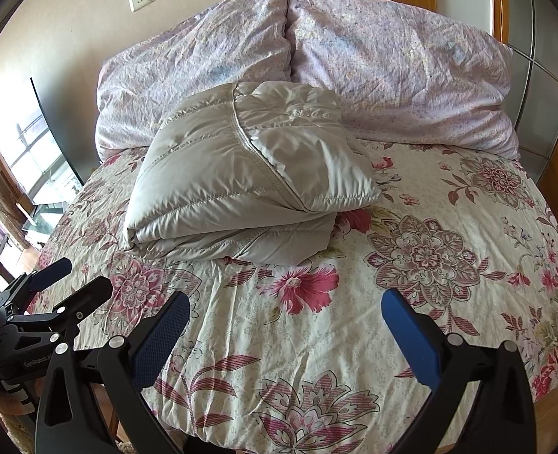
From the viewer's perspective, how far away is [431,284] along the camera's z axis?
0.691 feet

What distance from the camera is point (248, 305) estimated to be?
0.756 feet

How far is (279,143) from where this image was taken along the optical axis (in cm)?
21.5

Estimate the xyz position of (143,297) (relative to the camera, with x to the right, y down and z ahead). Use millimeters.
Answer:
(-172, 90, 248)

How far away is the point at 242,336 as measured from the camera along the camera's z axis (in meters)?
0.209

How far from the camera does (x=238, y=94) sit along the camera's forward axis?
0.302 metres

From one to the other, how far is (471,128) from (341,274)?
16.75 inches

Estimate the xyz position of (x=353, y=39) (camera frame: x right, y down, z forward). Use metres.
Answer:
(0.139, -0.358, 0.318)

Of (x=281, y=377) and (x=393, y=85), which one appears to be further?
(x=393, y=85)

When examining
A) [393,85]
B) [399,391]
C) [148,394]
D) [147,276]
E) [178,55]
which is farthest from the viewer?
[178,55]

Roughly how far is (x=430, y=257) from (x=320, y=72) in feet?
1.273

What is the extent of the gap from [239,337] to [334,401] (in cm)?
11.1

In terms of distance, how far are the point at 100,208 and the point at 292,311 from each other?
45.6 centimetres

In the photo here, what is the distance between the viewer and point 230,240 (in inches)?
9.43

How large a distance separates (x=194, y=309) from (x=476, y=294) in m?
0.327

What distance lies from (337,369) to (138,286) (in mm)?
259

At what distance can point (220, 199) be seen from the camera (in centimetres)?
20.1

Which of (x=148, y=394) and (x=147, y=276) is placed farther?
(x=147, y=276)

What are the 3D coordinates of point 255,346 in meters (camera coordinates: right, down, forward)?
(-0.024, 0.115, 0.202)

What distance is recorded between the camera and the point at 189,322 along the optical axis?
222 millimetres

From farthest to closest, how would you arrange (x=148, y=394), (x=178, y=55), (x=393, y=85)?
(x=178, y=55)
(x=393, y=85)
(x=148, y=394)

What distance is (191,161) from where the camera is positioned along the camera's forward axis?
0.709 ft

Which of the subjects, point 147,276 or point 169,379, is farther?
point 147,276
